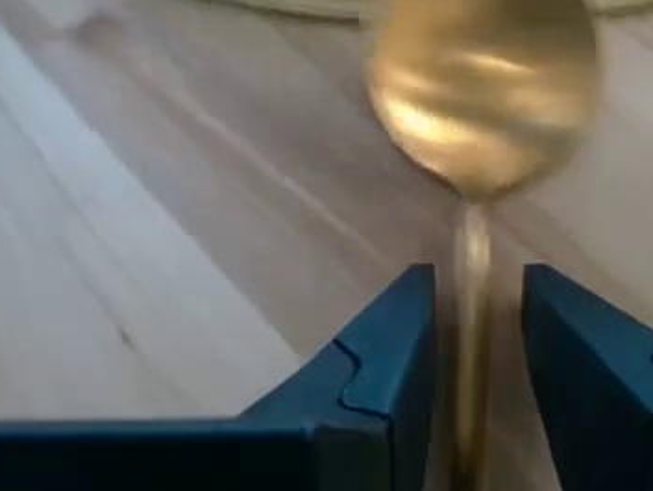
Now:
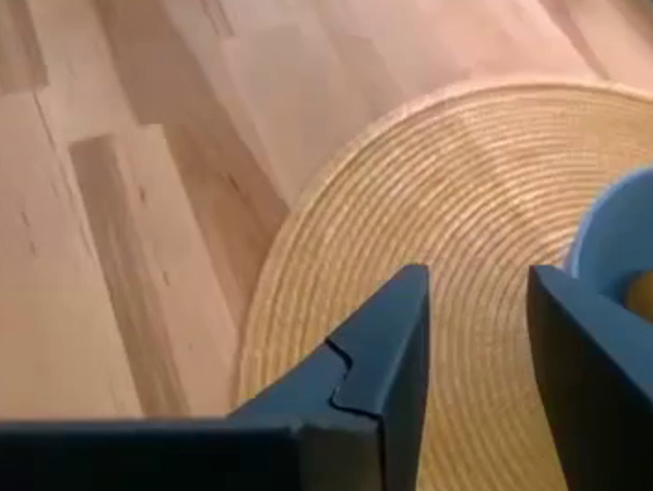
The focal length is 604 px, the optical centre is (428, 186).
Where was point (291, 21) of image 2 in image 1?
out of view
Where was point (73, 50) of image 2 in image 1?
out of view
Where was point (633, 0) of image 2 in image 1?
out of view
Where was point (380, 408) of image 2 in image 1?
on the gripper
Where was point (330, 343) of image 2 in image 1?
on the gripper
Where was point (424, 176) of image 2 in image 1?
out of view
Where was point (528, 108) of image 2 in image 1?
out of view
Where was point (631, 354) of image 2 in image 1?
on the gripper
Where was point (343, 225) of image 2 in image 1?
out of view
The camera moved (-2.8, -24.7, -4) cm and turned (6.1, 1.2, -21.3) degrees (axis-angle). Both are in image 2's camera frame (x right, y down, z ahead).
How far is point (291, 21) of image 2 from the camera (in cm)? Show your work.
Match in image 1: out of view, so can't triangulate
Depth ≈ 37.1 cm
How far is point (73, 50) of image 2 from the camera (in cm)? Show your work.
Match in image 1: out of view, so can't triangulate
Depth ≈ 32.5 cm
